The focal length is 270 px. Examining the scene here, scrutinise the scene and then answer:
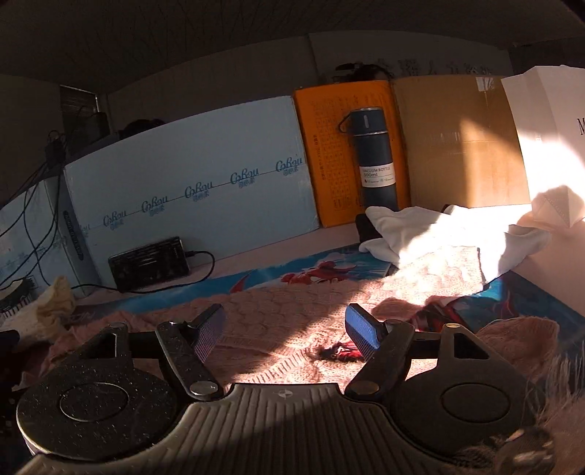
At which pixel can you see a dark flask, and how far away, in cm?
[373, 157], 44.0 cm

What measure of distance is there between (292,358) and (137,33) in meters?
3.374

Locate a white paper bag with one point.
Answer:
[548,124]

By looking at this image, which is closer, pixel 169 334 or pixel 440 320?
pixel 169 334

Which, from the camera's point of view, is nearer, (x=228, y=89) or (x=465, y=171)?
(x=465, y=171)

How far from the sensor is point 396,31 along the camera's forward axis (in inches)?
122.92

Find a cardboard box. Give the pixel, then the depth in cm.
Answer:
(461, 143), 42.2 cm

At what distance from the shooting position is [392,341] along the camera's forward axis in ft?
0.260

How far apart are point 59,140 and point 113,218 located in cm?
31.1

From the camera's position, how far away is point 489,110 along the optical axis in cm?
37.4

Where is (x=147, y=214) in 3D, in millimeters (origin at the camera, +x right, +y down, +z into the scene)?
(-246, -53, 453)

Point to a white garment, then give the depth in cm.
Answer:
[439, 234], 33.3 cm

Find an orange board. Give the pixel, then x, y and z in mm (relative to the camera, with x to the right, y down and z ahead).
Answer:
(329, 154), at (90, -172, 502)

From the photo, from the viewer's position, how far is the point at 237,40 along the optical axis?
3047mm

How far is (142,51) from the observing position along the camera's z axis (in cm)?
246.7

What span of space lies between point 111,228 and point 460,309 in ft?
1.805

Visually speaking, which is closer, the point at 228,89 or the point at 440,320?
the point at 440,320

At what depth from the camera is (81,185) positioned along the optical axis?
403 mm

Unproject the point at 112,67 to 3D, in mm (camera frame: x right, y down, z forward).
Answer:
(-2254, -2335, 2531)

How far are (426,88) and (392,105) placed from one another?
0.266ft

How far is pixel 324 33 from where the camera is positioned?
320.3 centimetres

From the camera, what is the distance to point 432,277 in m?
0.252
